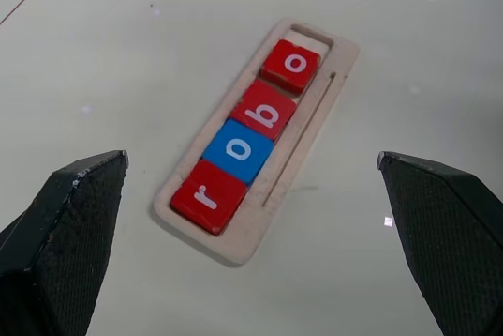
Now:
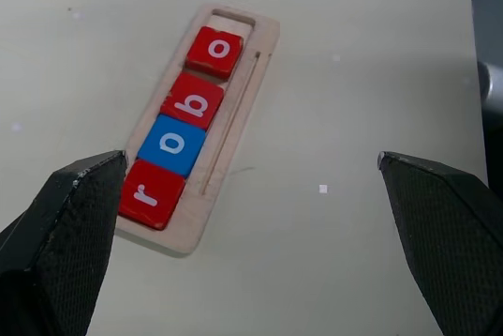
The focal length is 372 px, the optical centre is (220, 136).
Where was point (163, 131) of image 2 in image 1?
[231, 136]
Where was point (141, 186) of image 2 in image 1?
[203, 187]
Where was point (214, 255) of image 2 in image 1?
[267, 271]
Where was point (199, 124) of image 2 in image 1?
[268, 134]
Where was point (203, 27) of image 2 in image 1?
[281, 40]
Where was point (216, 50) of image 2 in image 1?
[293, 64]
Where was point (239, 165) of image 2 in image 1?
[303, 183]
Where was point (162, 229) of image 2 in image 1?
[218, 234]
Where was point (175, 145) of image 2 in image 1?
[241, 151]
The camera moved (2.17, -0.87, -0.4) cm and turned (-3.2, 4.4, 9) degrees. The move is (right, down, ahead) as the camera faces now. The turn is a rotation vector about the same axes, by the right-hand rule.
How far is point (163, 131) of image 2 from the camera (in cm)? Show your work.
Match in image 1: (231, 136)
Lens distortion: small
Corrected for the turn = (231, 136) rotated by (3.2, -4.4, -9) degrees = (201, 116)
Parallax in x = 201 − 163 = 38 px
Pixels from centre = 201 − 220 = -19 px
Depth = (focal length × move right − pixels from centre × move ahead) ÷ parallax = (372 × 2.17 − (-19) × (-0.4)) ÷ 38 = (807.24 − 7.6) ÷ 38 = 799.64 ÷ 38 = 21.0 cm
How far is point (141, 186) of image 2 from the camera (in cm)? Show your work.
Match in image 1: (203, 187)
Lens distortion: small
Corrected for the turn = (203, 187) rotated by (3.2, -4.4, -9) degrees = (181, 171)
Parallax in x = 181 − 141 = 40 px
Pixels from centre = 181 − 220 = -39 px
Depth = (focal length × move right − pixels from centre × move ahead) ÷ parallax = (372 × 2.17 − (-39) × (-0.4)) ÷ 40 = (807.24 − 15.6) ÷ 40 = 791.64 ÷ 40 = 19.8 cm
